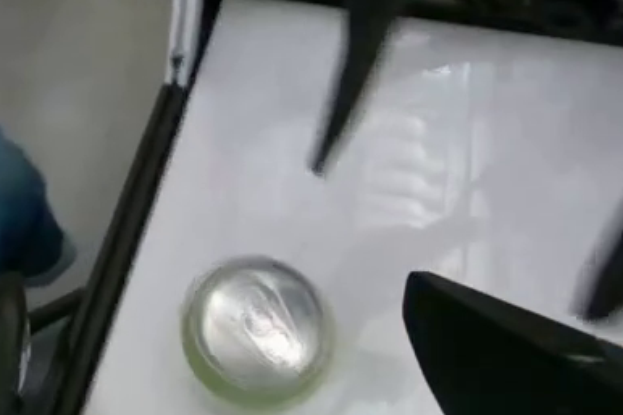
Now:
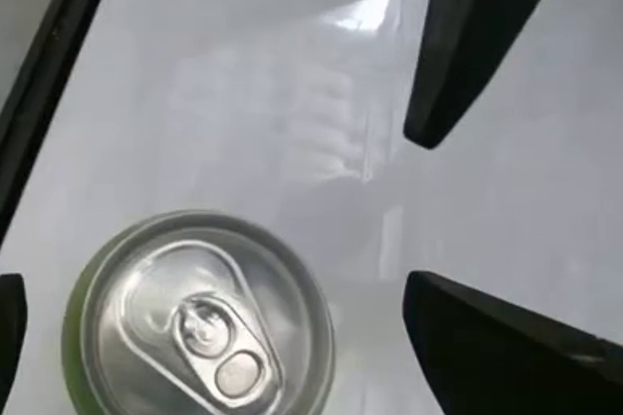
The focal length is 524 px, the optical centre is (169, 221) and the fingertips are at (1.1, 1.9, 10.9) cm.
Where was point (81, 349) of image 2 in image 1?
[194, 336]
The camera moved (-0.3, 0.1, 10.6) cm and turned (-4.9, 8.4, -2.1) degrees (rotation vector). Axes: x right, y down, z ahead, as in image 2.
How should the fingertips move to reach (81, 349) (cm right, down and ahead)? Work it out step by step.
Match in image 1: (194, 336)
Lens distortion: small
With the camera's turn undone = (194, 336) rotated by (4.9, -8.4, 2.1) degrees = (114, 290)
Shift in y = 290 - 349 = -59 px
Pixels from centre = 290 - 221 = 69 px
Depth = (focal length · move down - pixels from centre · move ahead) / shift = (524 · 0.1 - 69 · 10.6) / (-59) = (52.4 - 731.4) / (-59) = -679 / (-59) = 11.5 cm
Right of the camera = (x - centre x) · depth / focal length = (81 - 169) · 11.5 / 524 = -1.9 cm
Down from the camera = (y - centre y) · depth / focal length = (349 - 221) · 11.5 / 524 = 2.8 cm
From the fingertips = (right, down, depth) - fingertips = (-1.9, 2.8, 11.5) - (1.1, 1.9, 10.9) = (-3.0, 0.9, 0.6) cm
Is that point where the fingertips would close? maybe
